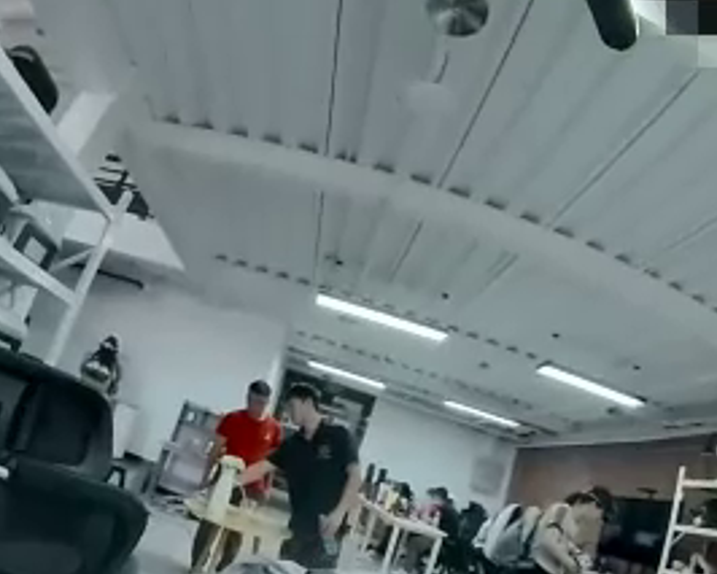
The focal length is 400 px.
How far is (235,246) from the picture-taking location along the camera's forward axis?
422.2 centimetres

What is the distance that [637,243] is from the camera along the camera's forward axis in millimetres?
2601

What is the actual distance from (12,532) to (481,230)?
2741 millimetres

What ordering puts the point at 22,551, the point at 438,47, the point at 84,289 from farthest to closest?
the point at 438,47
the point at 84,289
the point at 22,551

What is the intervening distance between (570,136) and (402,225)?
1374mm

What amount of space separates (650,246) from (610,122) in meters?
1.069

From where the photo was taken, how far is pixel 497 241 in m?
2.743

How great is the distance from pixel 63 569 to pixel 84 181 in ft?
4.863

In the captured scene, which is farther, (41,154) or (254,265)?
(254,265)

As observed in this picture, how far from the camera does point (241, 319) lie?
192.83 inches

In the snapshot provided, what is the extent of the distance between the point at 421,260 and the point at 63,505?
3308mm

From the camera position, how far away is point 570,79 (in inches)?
71.73

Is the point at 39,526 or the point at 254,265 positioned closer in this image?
the point at 39,526

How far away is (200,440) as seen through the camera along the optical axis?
15.563ft

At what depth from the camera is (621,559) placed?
394.6cm

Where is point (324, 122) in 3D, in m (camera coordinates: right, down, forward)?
(-0.185, -1.009, 2.488)

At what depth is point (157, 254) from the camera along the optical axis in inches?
177.28

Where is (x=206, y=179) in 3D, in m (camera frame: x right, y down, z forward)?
(-1.217, -0.923, 3.232)

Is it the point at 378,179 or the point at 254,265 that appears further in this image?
the point at 254,265

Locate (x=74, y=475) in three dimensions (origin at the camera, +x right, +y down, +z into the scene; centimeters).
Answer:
(-42.9, 27.3, 47.6)

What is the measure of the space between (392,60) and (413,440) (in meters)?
4.276

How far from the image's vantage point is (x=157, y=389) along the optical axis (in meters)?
4.426

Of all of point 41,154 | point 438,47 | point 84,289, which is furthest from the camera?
point 438,47
